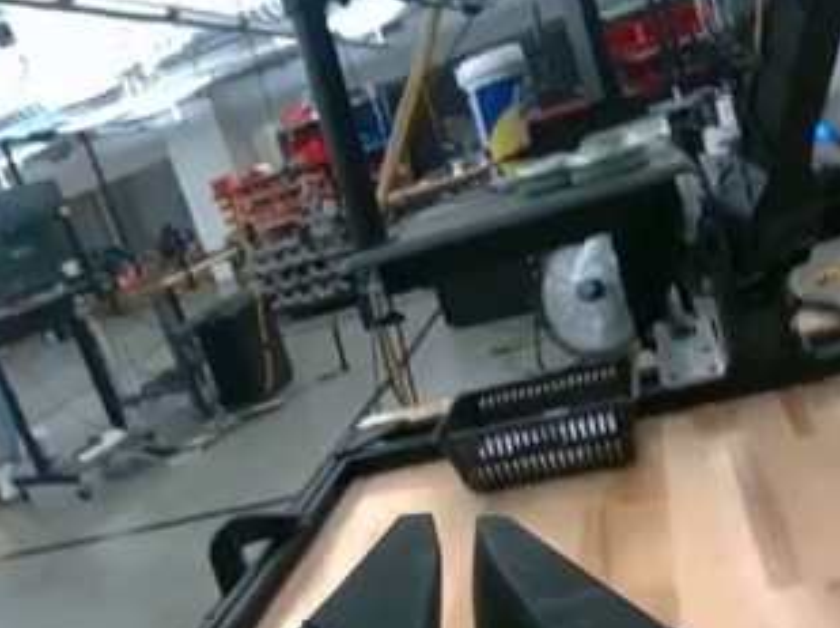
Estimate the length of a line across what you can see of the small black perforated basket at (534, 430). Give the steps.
Physical size ≈ 14.2 cm
Edges: (440, 446), (635, 409)
Size in the image = √((635 − 440)² + (446 − 409)²) = 198 px
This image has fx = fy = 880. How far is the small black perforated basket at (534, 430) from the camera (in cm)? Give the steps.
Distance from the camera = focal length × physical size ÷ size in the image = 880 × 14.2 ÷ 198 = 63.1 cm
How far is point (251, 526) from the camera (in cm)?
66.7
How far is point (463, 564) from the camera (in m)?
0.101
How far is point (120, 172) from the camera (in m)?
4.992
